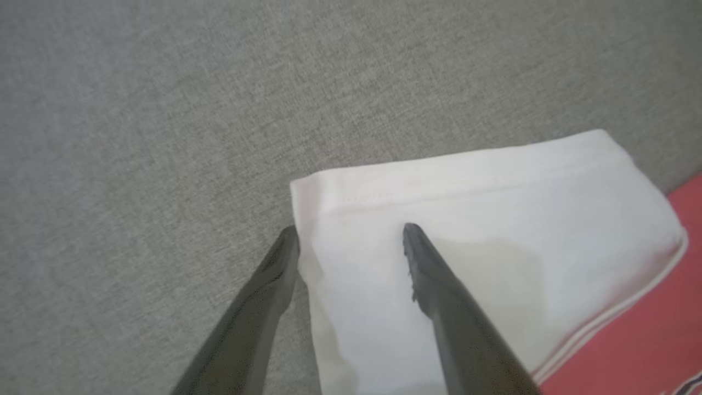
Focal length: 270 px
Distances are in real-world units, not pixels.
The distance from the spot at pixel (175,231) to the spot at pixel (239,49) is 75 millimetres.
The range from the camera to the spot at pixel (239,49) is 103 millimetres.
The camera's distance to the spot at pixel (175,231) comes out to 101 millimetres.
